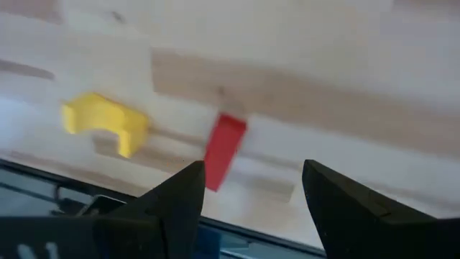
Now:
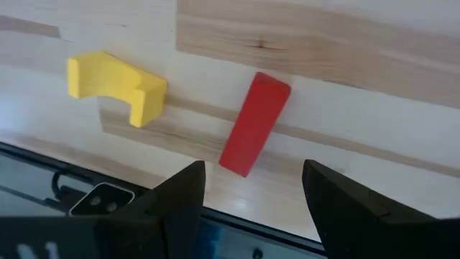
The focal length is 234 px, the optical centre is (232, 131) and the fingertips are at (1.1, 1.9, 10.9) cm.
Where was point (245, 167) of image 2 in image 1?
[216, 184]
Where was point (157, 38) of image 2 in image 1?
[137, 84]
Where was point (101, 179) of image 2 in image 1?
[98, 191]
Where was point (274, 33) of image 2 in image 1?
[230, 83]
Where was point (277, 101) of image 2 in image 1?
[237, 133]
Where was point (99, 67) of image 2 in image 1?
[90, 107]
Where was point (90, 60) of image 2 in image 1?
[83, 102]
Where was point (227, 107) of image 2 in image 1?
[198, 137]
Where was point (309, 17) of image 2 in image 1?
[256, 74]
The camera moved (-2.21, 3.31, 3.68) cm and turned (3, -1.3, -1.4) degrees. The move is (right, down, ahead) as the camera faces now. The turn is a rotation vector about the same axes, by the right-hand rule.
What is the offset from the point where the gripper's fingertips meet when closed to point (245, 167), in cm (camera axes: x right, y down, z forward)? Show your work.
In image 1: (216, 184)
Lens distortion: small
Corrected for the turn = (216, 184) rotated by (-3, 1.3, 1.4) degrees = (220, 197)
Shift in y = 197 - 167 = 30 px
Pixels from centre = 197 - 131 = 66 px
Depth = (focal length * move down - pixels from centre * move ahead) / shift = (234 * 3.31 - 66 * 3.68) / 30 = (774.54 - 242.88) / 30 = 531.66 / 30 = 17.7 cm
Right of the camera = (x - centre x) * depth / focal length = (245 - 232) * 17.7 / 234 = 1.0 cm
Down from the camera = (y - centre y) * depth / focal length = (167 - 131) * 17.7 / 234 = 2.7 cm
From the fingertips = (right, down, depth) - fingertips = (1.0, 2.7, 17.7) - (1.1, 1.9, 10.9) = (-0.1, 0.8, 6.8) cm
Would the fingertips close on that exact spot? no
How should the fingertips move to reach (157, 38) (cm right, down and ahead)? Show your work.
In image 1: (137, 84)
Lens distortion: small
Corrected for the turn = (137, 84) rotated by (-3, 1.3, 1.4) degrees = (145, 95)
Shift in y = 95 - 38 = 57 px
Pixels from centre = 95 - 131 = -36 px
Depth = (focal length * move down - pixels from centre * move ahead) / shift = (234 * 3.31 - (-36) * 3.68) / 57 = (774.54 - (-132.48)) / 57 = 907.02 / 57 = 15.9 cm
Right of the camera = (x - centre x) * depth / focal length = (157 - 232) * 15.9 / 234 = -5.1 cm
Down from the camera = (y - centre y) * depth / focal length = (38 - 131) * 15.9 / 234 = -6.3 cm
From the fingertips = (right, down, depth) - fingertips = (-5.1, -6.3, 15.9) - (1.1, 1.9, 10.9) = (-6.2, -8.2, 5.0) cm
Would the fingertips close on that exact spot? no
